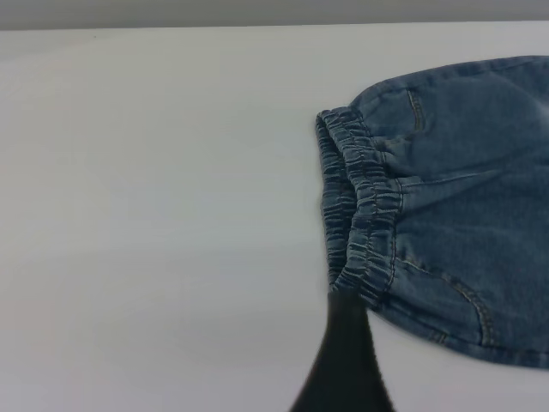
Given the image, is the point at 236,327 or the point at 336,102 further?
the point at 336,102

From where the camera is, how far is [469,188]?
1.691 ft

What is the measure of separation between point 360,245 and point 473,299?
4.12 inches

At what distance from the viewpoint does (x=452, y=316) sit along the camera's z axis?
44.4cm

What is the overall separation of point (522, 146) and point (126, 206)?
406mm

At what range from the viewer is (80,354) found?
16.96 inches

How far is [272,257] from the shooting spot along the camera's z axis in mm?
490

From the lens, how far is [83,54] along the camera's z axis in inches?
25.47

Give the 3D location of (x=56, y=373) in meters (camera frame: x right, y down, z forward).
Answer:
(-0.178, 0.128, 0.421)

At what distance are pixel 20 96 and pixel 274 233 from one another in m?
0.339

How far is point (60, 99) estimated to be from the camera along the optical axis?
60.0 centimetres

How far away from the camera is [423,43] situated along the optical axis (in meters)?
0.681

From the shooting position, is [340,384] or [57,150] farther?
[57,150]

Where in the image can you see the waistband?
(360, 215)

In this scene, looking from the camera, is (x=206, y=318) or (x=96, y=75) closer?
(x=206, y=318)

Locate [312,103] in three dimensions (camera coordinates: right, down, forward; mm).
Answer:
(38, -127, 610)

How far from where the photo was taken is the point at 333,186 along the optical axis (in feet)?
1.730

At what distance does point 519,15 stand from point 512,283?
0.500m
